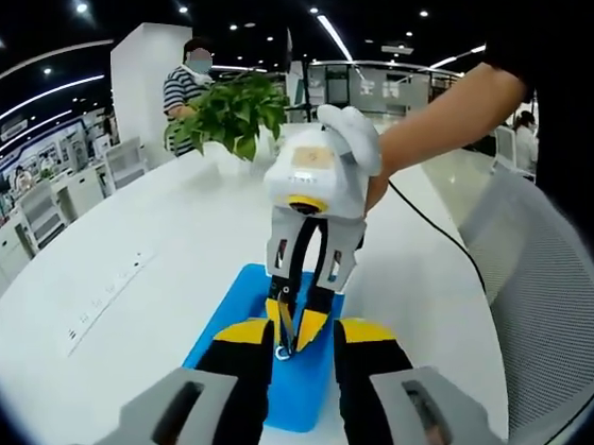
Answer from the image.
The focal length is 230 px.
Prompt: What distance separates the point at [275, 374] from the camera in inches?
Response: 8

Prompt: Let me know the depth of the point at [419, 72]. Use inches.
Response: 175

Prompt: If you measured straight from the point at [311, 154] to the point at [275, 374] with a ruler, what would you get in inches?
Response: 8

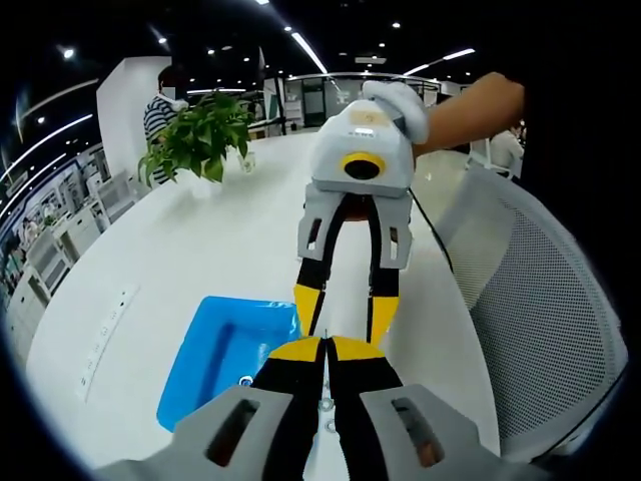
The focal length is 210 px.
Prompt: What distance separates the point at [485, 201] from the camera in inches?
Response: 11

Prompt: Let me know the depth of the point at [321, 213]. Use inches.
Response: 7

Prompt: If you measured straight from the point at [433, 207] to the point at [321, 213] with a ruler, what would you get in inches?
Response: 92

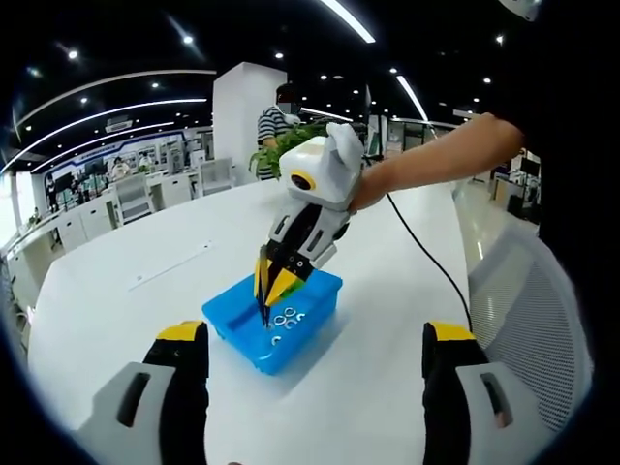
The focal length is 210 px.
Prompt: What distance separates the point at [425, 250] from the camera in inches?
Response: 18

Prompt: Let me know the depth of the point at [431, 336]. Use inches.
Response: 3

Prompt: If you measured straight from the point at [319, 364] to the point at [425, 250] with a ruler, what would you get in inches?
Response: 15

